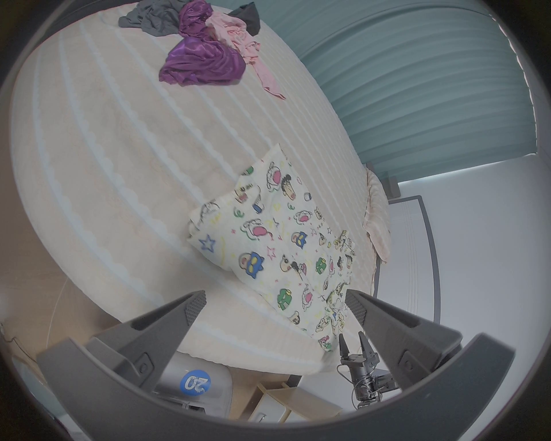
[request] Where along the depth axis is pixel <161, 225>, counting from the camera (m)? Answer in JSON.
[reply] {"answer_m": 0.173}
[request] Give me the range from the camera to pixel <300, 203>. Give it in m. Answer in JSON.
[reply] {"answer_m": 0.379}
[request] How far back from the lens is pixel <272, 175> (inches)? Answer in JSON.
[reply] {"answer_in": 12.3}
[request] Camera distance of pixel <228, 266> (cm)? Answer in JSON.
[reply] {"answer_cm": 21.7}
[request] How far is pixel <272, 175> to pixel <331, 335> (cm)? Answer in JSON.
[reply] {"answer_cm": 47.8}
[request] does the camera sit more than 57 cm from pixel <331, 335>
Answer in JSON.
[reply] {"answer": false}
